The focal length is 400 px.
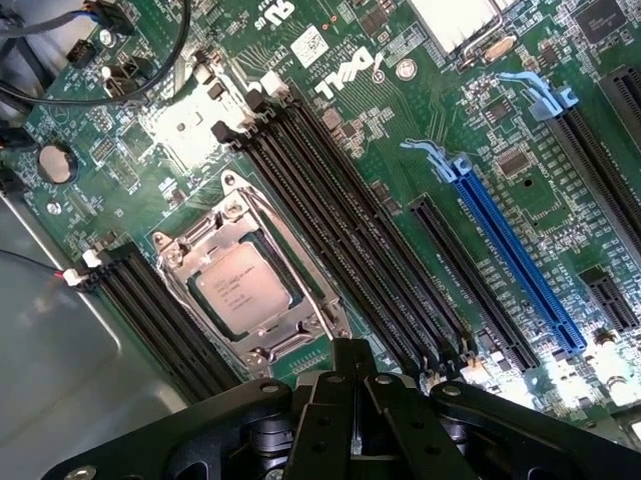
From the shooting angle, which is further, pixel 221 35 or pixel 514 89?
pixel 221 35

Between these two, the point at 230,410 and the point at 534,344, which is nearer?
the point at 230,410

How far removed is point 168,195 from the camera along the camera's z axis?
0.21 metres

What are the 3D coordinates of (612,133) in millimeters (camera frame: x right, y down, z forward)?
(110, -42, 147)

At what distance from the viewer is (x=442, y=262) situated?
0.18 m

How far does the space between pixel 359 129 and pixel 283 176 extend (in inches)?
1.60

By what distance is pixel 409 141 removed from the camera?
0.17 metres

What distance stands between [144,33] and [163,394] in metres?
0.20

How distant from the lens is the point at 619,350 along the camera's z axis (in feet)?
0.56

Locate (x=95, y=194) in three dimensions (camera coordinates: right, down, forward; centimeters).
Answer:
(-12.5, -2.8, 21.8)

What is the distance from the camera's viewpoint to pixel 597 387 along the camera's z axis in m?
0.18

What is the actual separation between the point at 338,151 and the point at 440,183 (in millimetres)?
46

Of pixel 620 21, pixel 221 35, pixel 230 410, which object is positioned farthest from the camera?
pixel 221 35

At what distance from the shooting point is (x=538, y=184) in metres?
0.16

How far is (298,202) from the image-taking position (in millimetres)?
187

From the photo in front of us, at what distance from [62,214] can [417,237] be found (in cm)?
20.2

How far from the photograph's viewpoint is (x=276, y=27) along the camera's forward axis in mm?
167

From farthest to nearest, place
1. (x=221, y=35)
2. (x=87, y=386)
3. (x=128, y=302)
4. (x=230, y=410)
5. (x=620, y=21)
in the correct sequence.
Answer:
(x=128, y=302) > (x=87, y=386) > (x=221, y=35) > (x=620, y=21) > (x=230, y=410)

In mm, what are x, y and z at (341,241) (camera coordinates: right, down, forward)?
(10, -1, 184)

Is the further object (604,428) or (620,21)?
(604,428)

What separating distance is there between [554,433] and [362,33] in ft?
0.50

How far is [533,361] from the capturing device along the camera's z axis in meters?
0.17

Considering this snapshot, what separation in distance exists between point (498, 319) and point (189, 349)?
16.6 cm
